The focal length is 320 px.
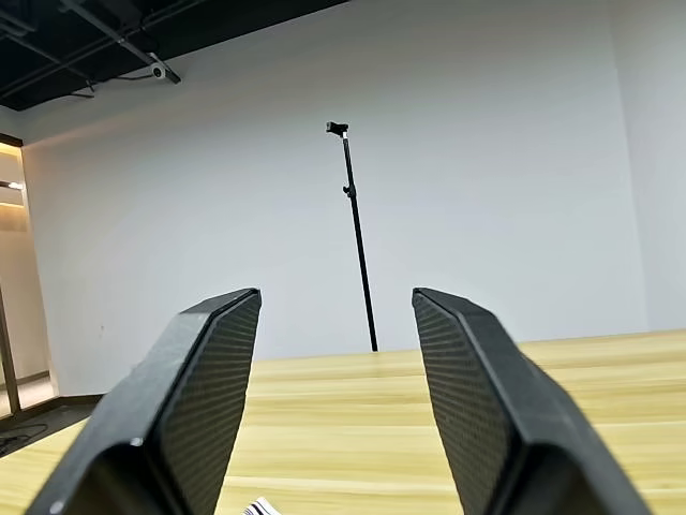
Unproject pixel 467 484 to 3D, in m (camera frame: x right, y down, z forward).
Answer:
(0.026, 0.043, 0.068)

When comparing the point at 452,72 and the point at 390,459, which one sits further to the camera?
the point at 452,72

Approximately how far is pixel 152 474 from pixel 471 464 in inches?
2.30

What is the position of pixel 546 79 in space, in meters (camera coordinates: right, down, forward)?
(0.997, -0.964, 1.594)

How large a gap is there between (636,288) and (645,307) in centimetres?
10.1

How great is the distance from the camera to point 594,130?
5.121 ft

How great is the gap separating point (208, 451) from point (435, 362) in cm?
5.6

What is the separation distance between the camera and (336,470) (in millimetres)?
412

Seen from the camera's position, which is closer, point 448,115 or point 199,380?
point 199,380

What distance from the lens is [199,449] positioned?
0.064 metres

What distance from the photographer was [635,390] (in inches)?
19.50

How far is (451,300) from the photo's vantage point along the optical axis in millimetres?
81

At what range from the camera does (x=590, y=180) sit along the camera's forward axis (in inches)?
61.94

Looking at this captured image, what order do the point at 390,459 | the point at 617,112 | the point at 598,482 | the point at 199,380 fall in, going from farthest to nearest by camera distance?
1. the point at 617,112
2. the point at 390,459
3. the point at 199,380
4. the point at 598,482

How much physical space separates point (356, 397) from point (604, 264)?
158.2 cm

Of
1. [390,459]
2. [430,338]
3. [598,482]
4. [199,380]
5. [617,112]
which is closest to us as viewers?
[598,482]

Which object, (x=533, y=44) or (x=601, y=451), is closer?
(x=601, y=451)

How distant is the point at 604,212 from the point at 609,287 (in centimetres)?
35.8

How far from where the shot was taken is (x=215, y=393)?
0.070 metres

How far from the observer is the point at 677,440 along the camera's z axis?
0.361 meters

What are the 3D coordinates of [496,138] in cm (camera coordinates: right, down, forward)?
(77.9, -69.6, 165.1)

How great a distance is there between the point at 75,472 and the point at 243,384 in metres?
0.043

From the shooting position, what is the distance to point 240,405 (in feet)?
0.274
